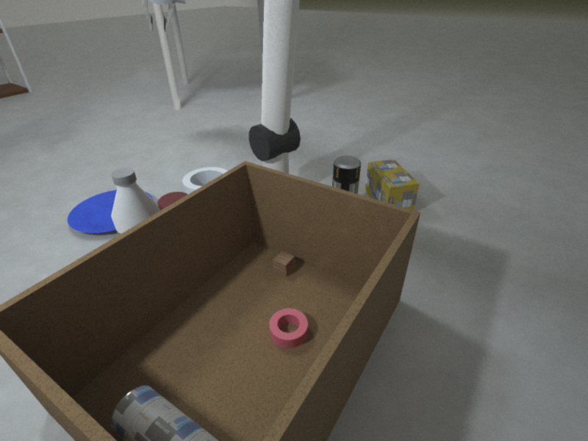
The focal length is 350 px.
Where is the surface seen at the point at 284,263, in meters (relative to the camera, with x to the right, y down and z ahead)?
(-0.016, 0.073, 0.594)

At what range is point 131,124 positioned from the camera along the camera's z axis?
1241mm

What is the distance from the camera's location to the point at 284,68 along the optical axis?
0.613m

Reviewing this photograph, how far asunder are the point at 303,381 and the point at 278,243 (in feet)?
1.250

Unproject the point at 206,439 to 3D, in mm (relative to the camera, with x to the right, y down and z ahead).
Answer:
(-88, 220, 353)

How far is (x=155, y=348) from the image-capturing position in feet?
1.621

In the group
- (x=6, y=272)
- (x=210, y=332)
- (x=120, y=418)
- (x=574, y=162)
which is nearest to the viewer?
(x=120, y=418)

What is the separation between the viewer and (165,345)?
1.630 ft

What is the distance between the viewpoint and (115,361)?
0.477 metres

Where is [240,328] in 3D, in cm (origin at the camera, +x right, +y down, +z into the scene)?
(-7.9, 16.0, 51.9)

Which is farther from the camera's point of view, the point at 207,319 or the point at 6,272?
the point at 6,272

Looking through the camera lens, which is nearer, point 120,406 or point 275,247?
point 120,406

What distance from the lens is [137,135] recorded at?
1.155 metres

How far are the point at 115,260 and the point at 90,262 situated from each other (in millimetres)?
31

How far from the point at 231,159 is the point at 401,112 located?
2.293ft

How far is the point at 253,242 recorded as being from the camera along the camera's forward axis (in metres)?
0.686

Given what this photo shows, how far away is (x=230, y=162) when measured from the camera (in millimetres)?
981

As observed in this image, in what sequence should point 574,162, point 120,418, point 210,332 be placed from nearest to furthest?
point 120,418 → point 210,332 → point 574,162

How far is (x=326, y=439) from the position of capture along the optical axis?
39.3cm

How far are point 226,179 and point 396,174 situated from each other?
383 millimetres

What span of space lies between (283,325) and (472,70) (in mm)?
1896

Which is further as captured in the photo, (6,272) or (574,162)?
(574,162)

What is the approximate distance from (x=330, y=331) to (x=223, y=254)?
0.229 meters
